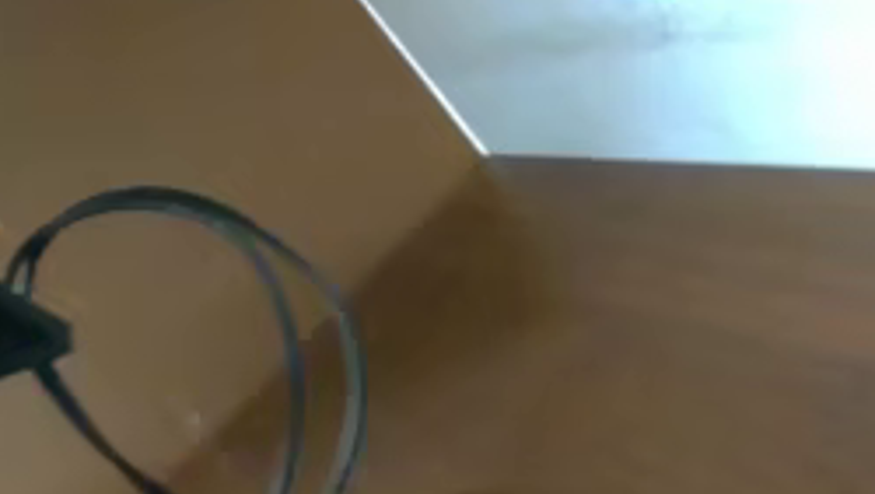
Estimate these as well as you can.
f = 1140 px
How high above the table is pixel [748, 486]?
It's 0.0 cm up.
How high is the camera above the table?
The camera is at 42.2 cm.
